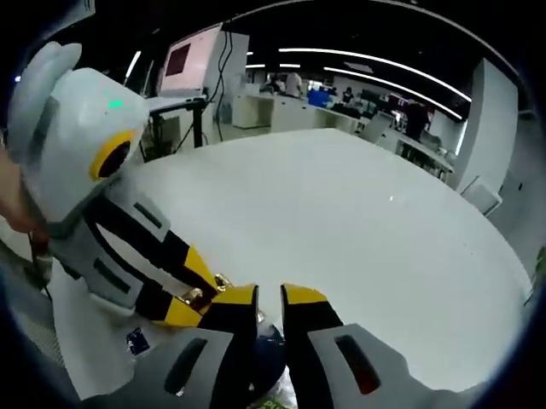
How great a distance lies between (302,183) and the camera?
34.0 cm

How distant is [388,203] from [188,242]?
1.217 ft

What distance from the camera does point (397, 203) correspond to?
1.074ft

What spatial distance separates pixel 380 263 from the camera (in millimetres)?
196

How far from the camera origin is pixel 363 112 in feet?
13.385

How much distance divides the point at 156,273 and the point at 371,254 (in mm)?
261

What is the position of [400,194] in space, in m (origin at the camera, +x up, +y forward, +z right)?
(0.027, 0.365, 0.324)

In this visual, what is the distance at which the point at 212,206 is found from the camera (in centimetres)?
25.5

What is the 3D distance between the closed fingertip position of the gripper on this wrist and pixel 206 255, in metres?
0.100

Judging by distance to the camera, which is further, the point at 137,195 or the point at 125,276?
the point at 137,195

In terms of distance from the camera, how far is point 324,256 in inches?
7.96

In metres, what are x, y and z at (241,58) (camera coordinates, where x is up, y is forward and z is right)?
(3.478, 3.181, -0.663)

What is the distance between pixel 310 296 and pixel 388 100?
5.279 metres

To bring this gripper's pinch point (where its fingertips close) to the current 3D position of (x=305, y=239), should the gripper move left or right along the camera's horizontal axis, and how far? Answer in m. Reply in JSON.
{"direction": "right", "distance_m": 0.034}

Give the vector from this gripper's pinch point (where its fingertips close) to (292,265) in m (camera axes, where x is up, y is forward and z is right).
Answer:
(-0.010, 0.061, 0.013)

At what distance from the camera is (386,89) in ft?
11.103

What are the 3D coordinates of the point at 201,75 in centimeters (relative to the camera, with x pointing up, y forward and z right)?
(36.6, 38.4, -19.1)

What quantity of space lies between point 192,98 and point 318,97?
2.363 meters

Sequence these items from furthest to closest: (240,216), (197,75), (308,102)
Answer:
(308,102) → (197,75) → (240,216)

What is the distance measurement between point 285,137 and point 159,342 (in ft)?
2.056

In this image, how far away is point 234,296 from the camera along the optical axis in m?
0.091

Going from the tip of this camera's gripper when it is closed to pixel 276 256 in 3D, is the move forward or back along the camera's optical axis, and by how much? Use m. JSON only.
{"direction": "forward", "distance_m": 0.070}

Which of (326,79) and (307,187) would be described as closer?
(307,187)

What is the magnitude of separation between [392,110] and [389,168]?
15.042ft

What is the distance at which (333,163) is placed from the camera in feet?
1.482

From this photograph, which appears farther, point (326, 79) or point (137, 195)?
point (326, 79)

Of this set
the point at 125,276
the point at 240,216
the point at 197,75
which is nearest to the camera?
the point at 125,276
